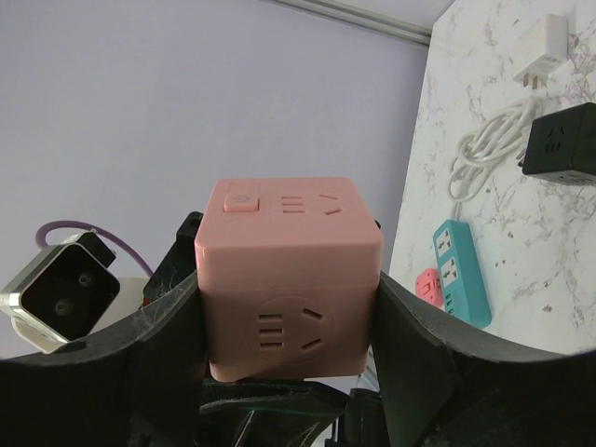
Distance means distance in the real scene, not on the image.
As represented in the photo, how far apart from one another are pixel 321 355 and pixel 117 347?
0.240ft

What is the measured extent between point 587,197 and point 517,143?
123mm

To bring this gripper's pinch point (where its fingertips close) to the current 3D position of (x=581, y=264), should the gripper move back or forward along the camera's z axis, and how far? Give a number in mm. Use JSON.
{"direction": "forward", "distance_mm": 195}

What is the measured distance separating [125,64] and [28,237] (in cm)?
41.3

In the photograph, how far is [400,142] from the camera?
85.3 cm

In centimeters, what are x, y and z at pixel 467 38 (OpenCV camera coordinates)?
(30.8, -33.6, 65.2)

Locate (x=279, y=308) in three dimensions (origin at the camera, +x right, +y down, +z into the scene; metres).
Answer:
(-0.005, 0.027, 0.117)

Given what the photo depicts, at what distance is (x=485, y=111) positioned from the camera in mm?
550

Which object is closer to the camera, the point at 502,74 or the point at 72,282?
the point at 72,282

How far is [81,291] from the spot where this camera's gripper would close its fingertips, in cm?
13.2

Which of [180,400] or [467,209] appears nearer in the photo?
[180,400]

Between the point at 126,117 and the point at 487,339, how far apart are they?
2.760ft

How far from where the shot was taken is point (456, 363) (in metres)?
0.065

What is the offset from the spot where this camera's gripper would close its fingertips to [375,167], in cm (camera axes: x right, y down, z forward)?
(18.6, -15.3, 69.5)

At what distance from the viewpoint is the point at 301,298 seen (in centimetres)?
11.6

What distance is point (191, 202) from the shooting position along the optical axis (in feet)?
2.576

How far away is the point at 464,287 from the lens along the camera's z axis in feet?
1.531

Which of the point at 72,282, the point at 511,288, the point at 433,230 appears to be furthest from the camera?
the point at 433,230

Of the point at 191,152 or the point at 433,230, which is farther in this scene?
the point at 191,152

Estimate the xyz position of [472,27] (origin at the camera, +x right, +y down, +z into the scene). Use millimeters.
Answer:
(314, -350, 641)

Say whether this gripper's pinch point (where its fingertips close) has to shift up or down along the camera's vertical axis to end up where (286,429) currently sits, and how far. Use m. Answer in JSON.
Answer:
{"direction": "down", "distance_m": 0.057}

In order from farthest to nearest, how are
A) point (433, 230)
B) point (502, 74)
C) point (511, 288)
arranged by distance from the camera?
1. point (433, 230)
2. point (502, 74)
3. point (511, 288)

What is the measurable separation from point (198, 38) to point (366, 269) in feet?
2.748

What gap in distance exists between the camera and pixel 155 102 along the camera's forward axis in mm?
780

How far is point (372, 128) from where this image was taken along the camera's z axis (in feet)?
2.772

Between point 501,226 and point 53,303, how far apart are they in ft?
1.569

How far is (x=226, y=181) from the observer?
15.1 centimetres
